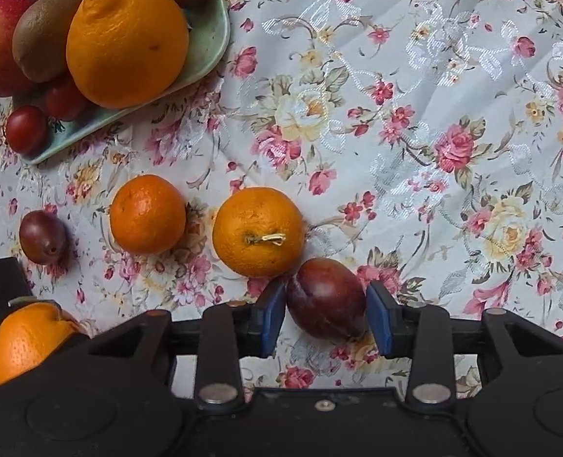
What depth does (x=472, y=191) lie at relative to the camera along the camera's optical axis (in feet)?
0.515

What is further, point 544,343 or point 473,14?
point 473,14

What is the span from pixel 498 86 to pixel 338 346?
0.158 m

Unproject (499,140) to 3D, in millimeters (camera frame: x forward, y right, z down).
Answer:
(152, 107, -43)

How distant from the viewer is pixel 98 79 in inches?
5.63

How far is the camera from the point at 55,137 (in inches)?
8.29

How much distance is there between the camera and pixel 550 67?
0.140 metres

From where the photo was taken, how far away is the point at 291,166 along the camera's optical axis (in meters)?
0.177

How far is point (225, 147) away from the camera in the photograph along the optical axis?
18.3cm

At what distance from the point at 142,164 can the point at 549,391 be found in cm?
20.8

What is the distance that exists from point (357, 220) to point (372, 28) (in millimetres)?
100

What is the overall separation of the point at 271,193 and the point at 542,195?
136 millimetres

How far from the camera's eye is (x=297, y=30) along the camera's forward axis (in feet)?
0.564

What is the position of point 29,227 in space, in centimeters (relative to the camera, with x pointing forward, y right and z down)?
(19.0, -16.0, 0.3)

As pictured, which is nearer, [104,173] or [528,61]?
[528,61]

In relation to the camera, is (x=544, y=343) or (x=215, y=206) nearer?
(x=544, y=343)

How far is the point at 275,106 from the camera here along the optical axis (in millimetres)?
177
